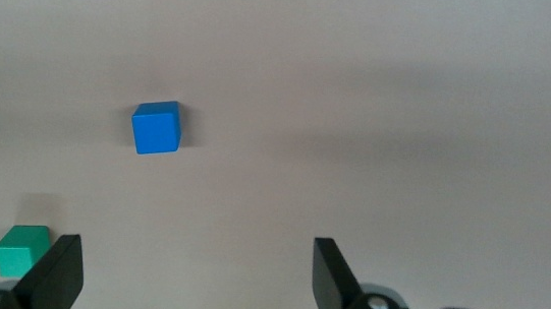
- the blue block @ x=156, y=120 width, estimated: 5cm
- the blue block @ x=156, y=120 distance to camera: 46cm
